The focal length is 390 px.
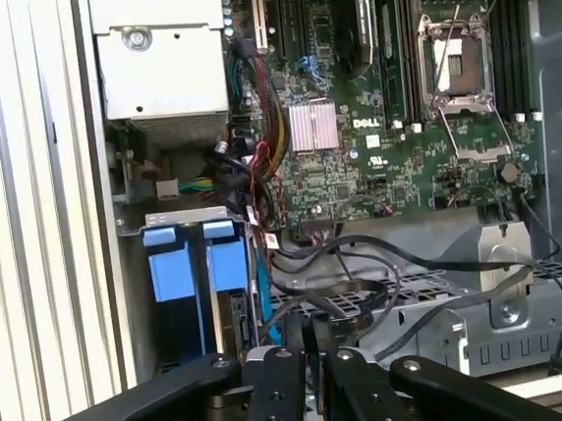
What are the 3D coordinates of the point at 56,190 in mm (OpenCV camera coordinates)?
(-198, -17, 336)

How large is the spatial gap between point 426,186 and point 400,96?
0.096 metres

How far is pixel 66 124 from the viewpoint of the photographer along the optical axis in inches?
13.26

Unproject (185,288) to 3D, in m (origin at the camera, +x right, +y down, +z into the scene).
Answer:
(-0.053, 0.043, 0.213)

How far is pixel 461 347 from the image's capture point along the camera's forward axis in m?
0.243

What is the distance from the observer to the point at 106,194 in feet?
0.626

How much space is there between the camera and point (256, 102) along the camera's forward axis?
0.352 meters

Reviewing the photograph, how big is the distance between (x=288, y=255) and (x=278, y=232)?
0.079 feet

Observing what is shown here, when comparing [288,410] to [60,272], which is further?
[60,272]

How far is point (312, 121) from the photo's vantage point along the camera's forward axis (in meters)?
0.356

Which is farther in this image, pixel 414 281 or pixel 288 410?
pixel 414 281

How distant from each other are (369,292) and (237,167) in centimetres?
16.6

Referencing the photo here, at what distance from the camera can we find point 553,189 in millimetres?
412

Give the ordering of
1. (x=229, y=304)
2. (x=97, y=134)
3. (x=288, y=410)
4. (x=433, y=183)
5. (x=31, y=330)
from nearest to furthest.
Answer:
(x=288, y=410) → (x=97, y=134) → (x=229, y=304) → (x=31, y=330) → (x=433, y=183)

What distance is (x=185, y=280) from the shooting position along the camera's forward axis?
21.3 centimetres

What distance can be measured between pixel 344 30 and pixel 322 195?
0.474ft

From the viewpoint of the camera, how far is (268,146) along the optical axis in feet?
0.966

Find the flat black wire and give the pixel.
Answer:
(345, 289)
